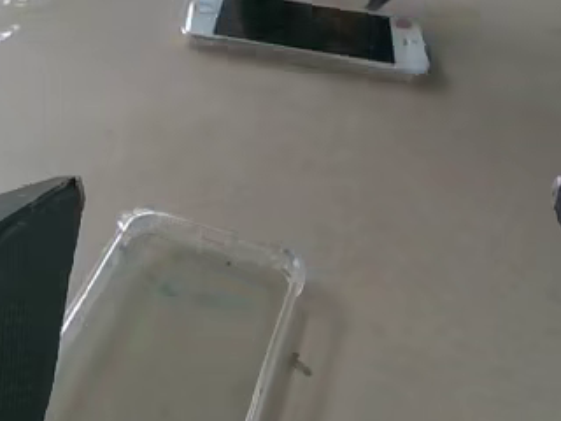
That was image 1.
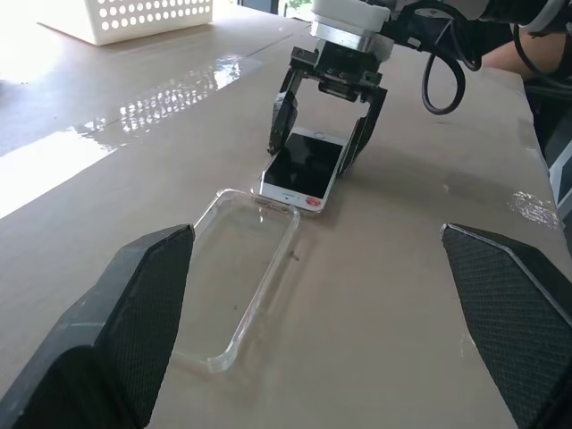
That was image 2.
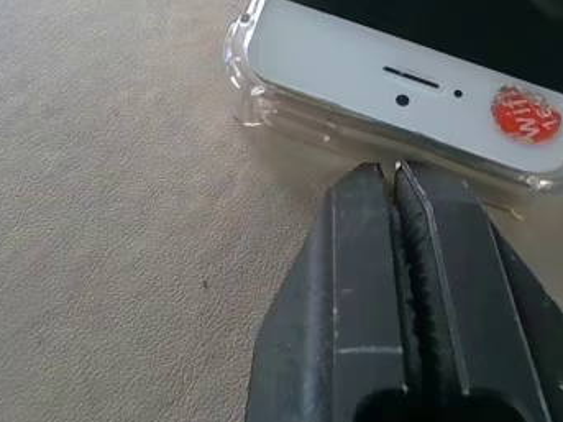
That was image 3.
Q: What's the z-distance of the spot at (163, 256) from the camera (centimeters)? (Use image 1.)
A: 22.0
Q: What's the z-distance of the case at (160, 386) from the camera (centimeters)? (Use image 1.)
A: 18.8
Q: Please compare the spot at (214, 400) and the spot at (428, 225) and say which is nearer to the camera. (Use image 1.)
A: spot at (214, 400)
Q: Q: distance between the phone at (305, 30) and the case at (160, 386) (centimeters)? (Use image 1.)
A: 20.3
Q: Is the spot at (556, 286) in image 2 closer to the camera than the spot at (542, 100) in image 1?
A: Yes.
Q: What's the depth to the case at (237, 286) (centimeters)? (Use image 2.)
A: 20.1
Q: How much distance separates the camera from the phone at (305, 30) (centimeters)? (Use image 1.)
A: 33.2
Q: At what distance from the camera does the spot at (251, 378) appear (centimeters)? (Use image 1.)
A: 19.3
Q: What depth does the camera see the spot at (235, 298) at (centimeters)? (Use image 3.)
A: 9.7
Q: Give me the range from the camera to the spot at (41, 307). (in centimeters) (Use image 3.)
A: 9.6
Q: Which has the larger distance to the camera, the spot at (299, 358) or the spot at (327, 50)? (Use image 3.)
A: spot at (327, 50)
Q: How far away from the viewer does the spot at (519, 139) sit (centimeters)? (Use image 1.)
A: 29.7
